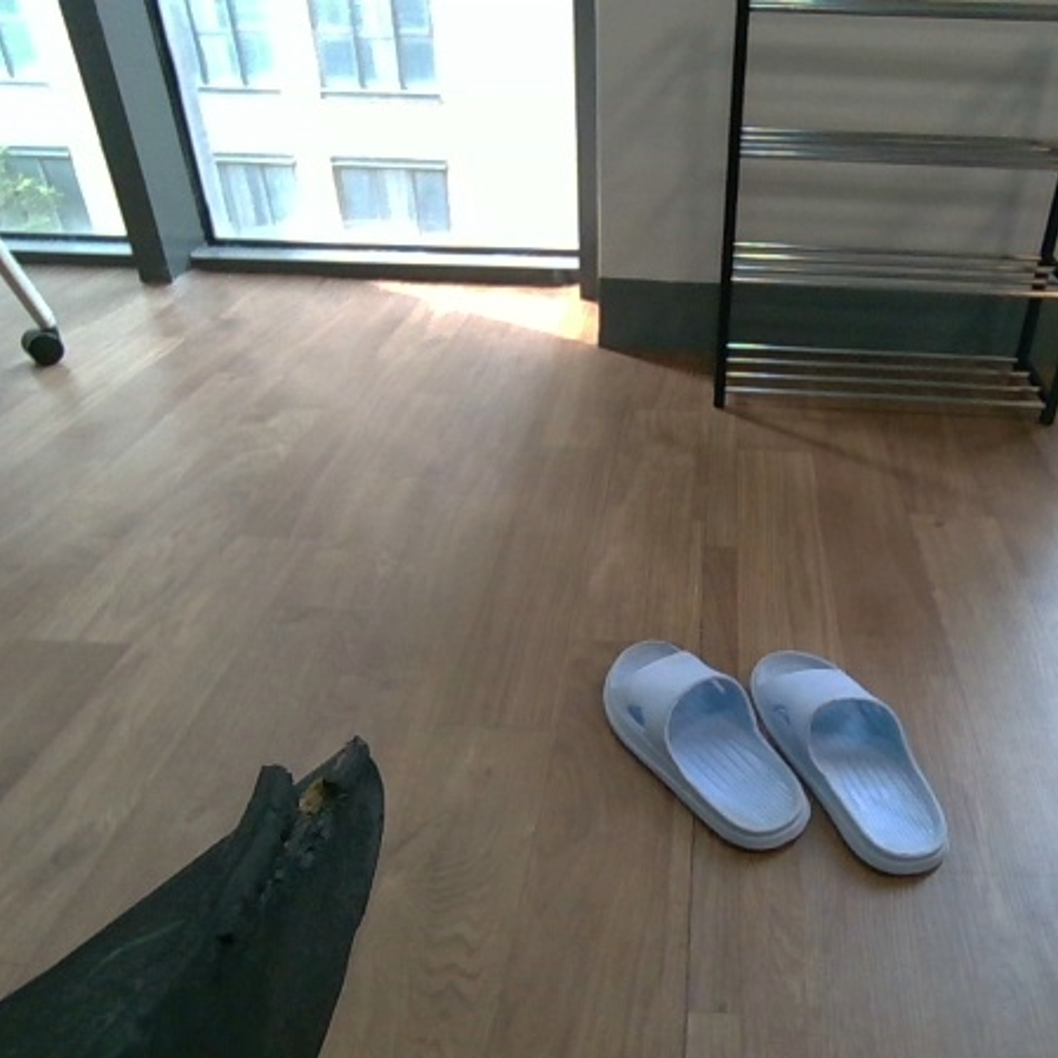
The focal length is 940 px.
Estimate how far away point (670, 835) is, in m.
0.731
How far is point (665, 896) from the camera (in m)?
0.687
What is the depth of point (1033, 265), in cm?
147.1
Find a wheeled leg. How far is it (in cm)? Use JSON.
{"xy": [45, 347], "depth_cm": 152.2}
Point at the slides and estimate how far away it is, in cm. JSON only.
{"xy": [734, 771], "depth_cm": 76.1}
